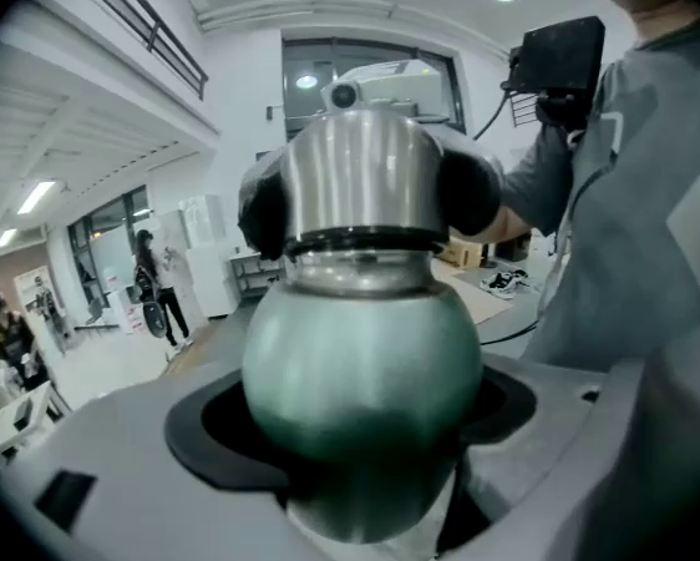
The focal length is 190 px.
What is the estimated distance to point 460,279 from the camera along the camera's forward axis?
9.279 feet

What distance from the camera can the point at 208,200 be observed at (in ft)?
7.467

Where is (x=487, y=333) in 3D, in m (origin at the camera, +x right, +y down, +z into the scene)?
(1.367, 0.558, 1.603)

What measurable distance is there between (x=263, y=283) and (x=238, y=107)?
2.956 meters

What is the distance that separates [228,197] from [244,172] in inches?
18.55

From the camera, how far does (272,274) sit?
118.41 inches

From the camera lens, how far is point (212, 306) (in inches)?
100.12

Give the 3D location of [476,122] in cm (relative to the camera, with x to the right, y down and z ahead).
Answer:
(271.8, -337.3, 275.0)

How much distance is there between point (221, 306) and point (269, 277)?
2.880ft

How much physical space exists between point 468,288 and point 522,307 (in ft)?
2.662

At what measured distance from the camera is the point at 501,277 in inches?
95.45

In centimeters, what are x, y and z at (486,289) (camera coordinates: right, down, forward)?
(198.6, 16.8, 237.6)

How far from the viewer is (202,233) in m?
2.337

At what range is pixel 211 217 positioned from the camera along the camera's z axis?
7.693 feet

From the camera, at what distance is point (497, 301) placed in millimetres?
2085

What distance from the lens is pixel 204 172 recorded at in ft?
7.629
